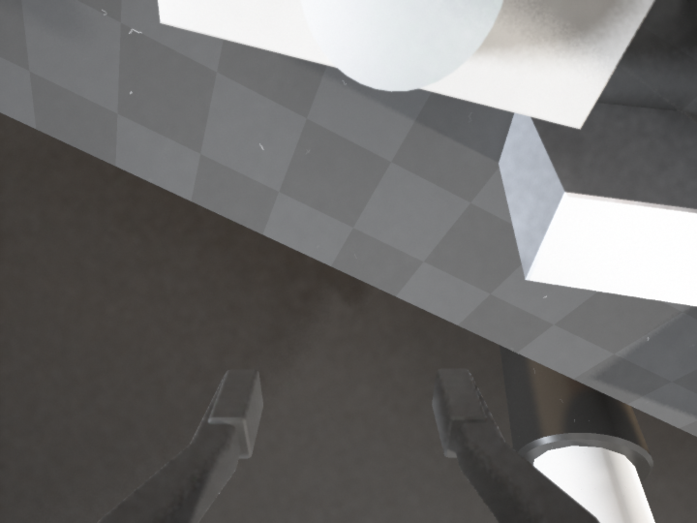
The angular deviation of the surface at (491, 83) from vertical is 90°.
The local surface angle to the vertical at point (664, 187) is 0°.
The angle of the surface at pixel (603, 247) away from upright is 90°.
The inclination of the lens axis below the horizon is 49°.
